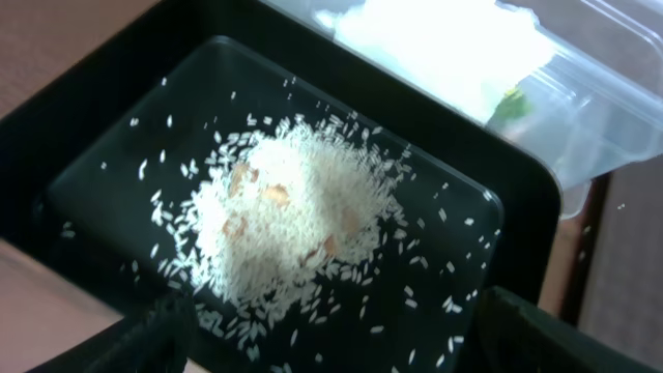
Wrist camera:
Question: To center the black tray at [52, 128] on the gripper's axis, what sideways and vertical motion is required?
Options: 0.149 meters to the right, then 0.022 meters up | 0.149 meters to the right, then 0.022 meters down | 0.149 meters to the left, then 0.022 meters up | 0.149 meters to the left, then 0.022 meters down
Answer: 0.149 meters to the left, then 0.022 meters up

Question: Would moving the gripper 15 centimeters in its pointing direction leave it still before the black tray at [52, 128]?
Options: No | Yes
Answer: No

